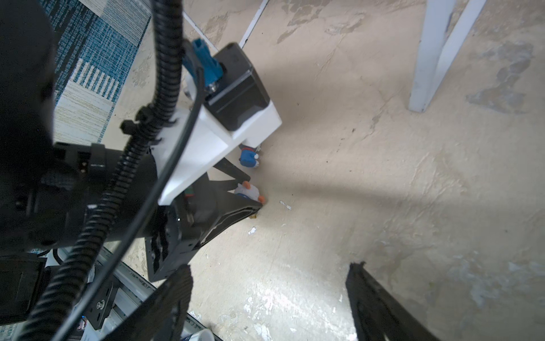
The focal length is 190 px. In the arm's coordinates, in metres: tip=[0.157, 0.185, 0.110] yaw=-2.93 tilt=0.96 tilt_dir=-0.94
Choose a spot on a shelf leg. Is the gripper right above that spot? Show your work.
Shelf leg: pixel (433, 58)
Where the gripper would land: (323, 264)
Offset right in the picture ≈ 0.099 m
Offset up in the picture ≈ 0.112 m
Picture right, in the arm's axes = (cos(yaw), sin(yaw)) = (cos(-2.93), sin(-2.93)) = (-0.978, -0.210)
Picture up, in the arm's axes = (-sin(yaw), cos(yaw)) = (0.210, -0.978)
Move = offset right × picture right + offset up × picture up = 0.099 × (-0.978, -0.210) + 0.112 × (0.210, -0.978) = (-0.073, -0.130) m
New position = tip + move = (0.157, 0.185) + (-0.073, -0.130) = (0.084, 0.055) m
Distance to move = √((-0.073)² + (-0.130)²) = 0.149 m
Lined up (within 0.02 m)? 0.149 ≥ 0.02, so no
